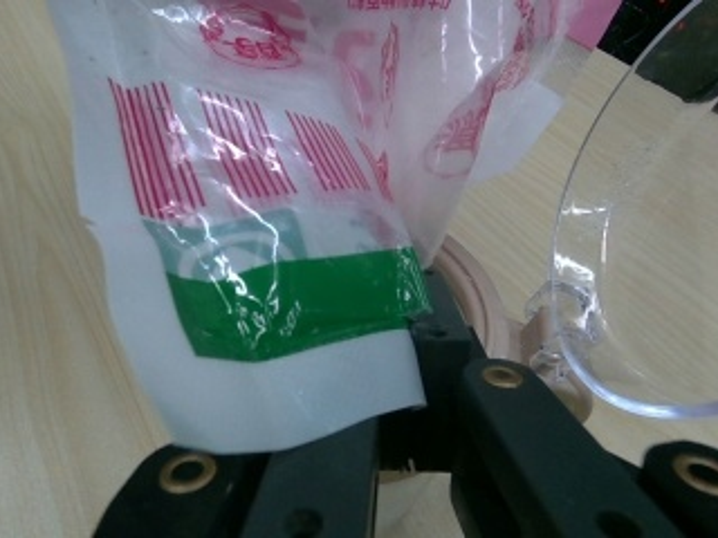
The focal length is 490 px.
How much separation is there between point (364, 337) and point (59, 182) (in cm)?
26.2

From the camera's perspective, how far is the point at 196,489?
0.054 meters

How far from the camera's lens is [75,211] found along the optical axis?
0.836ft

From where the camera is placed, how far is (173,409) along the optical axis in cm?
6.2

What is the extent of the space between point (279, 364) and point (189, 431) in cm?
1.4

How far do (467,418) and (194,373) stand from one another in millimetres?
38

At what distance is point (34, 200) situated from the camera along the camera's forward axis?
25.6cm

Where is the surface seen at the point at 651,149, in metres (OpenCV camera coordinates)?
(0.069, -0.028, 0.116)

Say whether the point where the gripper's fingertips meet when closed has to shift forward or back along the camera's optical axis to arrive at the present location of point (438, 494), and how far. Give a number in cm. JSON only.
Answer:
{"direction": "forward", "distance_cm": 7.6}

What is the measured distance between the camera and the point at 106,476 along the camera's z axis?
0.572 feet

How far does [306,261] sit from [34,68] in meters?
0.371

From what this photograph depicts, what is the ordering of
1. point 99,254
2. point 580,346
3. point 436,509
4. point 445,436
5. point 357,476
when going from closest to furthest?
point 357,476, point 445,436, point 580,346, point 436,509, point 99,254

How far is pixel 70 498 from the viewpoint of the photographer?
0.550 ft

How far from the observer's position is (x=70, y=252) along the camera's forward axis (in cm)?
23.7

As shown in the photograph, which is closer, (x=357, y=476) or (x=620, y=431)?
(x=357, y=476)

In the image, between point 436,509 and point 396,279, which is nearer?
point 396,279

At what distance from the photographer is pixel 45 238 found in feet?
0.788

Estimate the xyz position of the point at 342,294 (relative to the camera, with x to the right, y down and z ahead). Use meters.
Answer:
(-0.003, 0.004, 0.074)

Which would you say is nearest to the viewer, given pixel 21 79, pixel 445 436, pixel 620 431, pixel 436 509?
pixel 445 436

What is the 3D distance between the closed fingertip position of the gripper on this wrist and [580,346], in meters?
0.046

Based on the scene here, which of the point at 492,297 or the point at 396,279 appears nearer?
the point at 396,279

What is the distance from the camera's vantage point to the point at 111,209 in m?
0.069

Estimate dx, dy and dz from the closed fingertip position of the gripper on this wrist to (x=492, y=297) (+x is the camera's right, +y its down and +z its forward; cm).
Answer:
(3.0, 0.1, 2.2)

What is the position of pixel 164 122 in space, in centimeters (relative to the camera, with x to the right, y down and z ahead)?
(-2.9, -2.2, 7.2)

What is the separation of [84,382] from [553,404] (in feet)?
0.628

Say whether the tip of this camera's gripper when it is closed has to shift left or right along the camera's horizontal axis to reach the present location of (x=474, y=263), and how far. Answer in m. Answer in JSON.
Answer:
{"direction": "right", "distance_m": 0.026}

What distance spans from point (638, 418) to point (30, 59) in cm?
44.0
